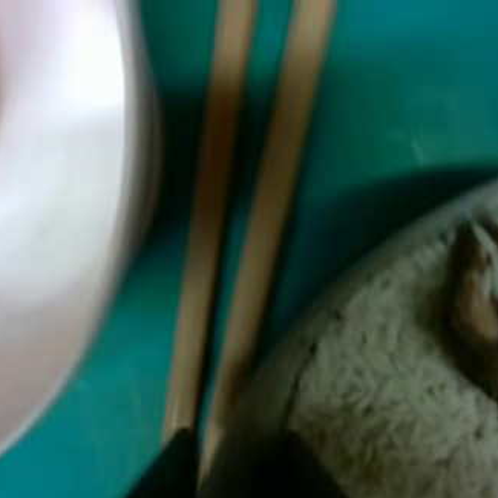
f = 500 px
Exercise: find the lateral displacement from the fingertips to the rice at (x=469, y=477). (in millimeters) right by 45 mm
